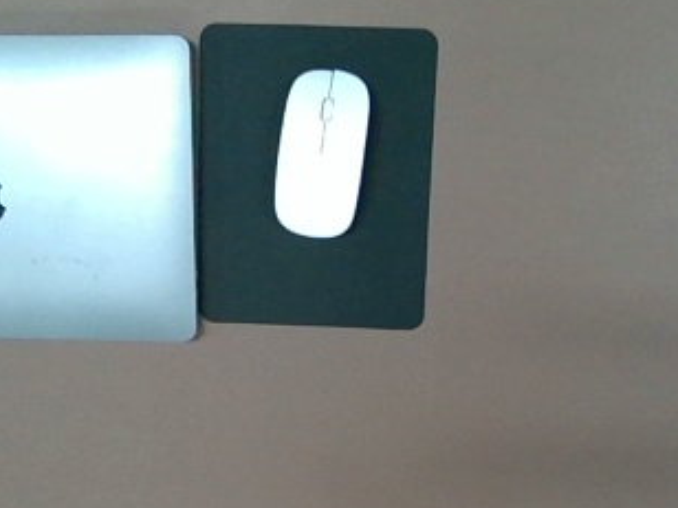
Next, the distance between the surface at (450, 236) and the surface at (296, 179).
11.6 cm.
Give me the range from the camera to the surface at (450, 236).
61.6 cm.
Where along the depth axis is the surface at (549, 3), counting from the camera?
60.2 cm.
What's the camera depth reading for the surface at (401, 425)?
62.7 cm.
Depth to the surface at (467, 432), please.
62.5 cm.
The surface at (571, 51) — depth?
60.4 cm.
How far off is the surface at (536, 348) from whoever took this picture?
61.9 cm.
